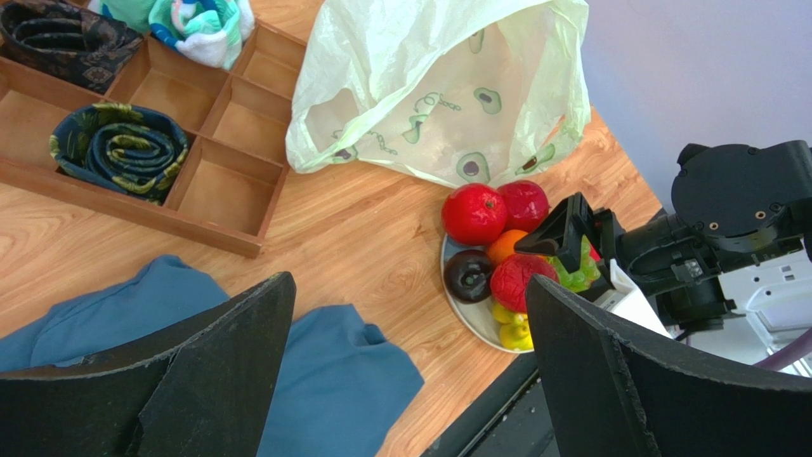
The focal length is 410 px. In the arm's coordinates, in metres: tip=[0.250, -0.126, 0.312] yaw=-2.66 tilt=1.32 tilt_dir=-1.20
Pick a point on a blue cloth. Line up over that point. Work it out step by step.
Blue cloth: pixel (351, 379)
Going straight down, the gripper lands at: (284, 367)
Gap right in the picture ≈ 0.056 m
Gap up in the picture ≈ -0.012 m
Picture right, in the arm's axes = (cos(yaw), sin(yaw)) = (cos(-2.66), sin(-2.66)) = (-0.886, -0.463)
Picture up, in the arm's axes = (-sin(yaw), cos(yaw)) = (0.463, -0.886)
Move = gap right * picture right + gap up * picture up = 0.056 * (-0.886, -0.463) + (-0.012) * (0.463, -0.886) = (-0.055, -0.015) m
New position = tip + move = (0.250, -0.126) + (-0.055, -0.015) = (0.195, -0.141) m
Length of the move = sqrt((-0.055)^2 + (-0.015)^2) = 0.057 m
Lined up already (within 0.02 m)? 0.057 >= 0.02, so no
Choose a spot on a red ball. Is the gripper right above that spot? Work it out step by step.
Red ball: pixel (474, 213)
Going straight down, the gripper lands at: (284, 367)
Gap right in the picture ≈ 0.184 m
Gap up in the picture ≈ 0.175 m
Picture right, in the arm's axes = (cos(yaw), sin(yaw)) = (cos(-2.66), sin(-2.66)) = (-0.886, -0.463)
Picture up, in the arm's axes = (-sin(yaw), cos(yaw)) = (0.463, -0.886)
Move = gap right * picture right + gap up * picture up = 0.184 * (-0.886, -0.463) + 0.175 * (0.463, -0.886) = (-0.082, -0.240) m
New position = tip + move = (0.250, -0.126) + (-0.082, -0.240) = (0.168, -0.366) m
Length of the move = sqrt((-0.082)^2 + (-0.240)^2) = 0.254 m
Lined up (within 0.02 m)? 0.254 >= 0.02, so no
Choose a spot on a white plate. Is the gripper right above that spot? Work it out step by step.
White plate: pixel (472, 313)
Going straight down, the gripper lands at: (284, 367)
Gap right in the picture ≈ 0.216 m
Gap up in the picture ≈ 0.074 m
Picture right, in the arm's axes = (cos(yaw), sin(yaw)) = (cos(-2.66), sin(-2.66)) = (-0.886, -0.463)
Picture up, in the arm's axes = (-sin(yaw), cos(yaw)) = (0.463, -0.886)
Move = gap right * picture right + gap up * picture up = 0.216 * (-0.886, -0.463) + 0.074 * (0.463, -0.886) = (-0.157, -0.166) m
New position = tip + move = (0.250, -0.126) + (-0.157, -0.166) = (0.093, -0.292) m
Length of the move = sqrt((-0.157)^2 + (-0.166)^2) = 0.228 m
Lined up (within 0.02 m)? 0.228 >= 0.02, so no
